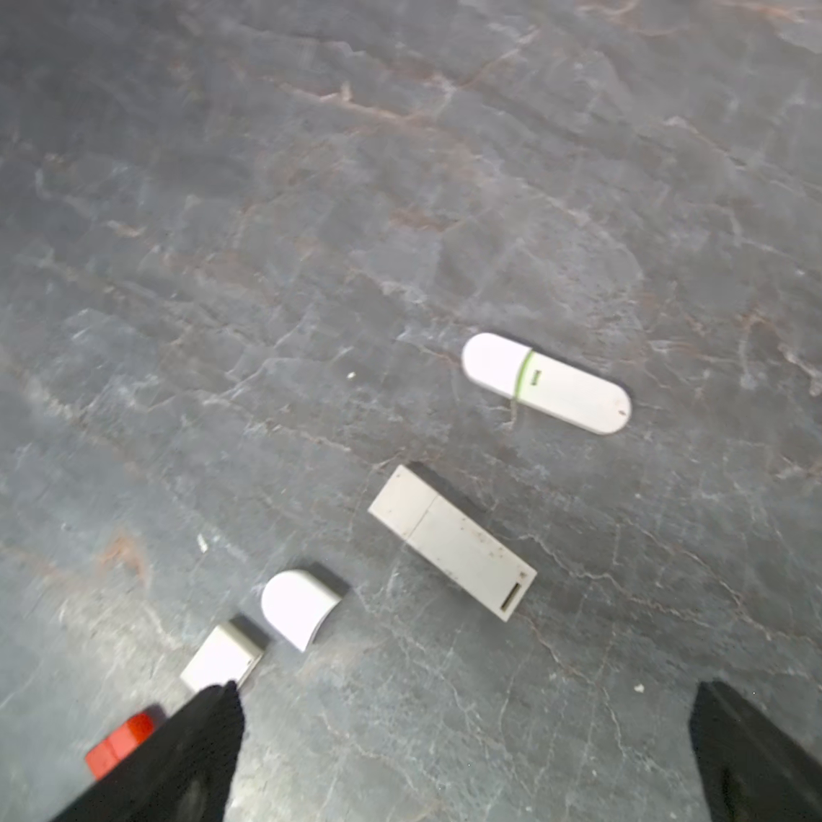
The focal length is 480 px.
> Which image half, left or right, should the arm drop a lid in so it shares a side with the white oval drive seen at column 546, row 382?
Right
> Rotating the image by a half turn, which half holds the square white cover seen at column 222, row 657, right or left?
Right
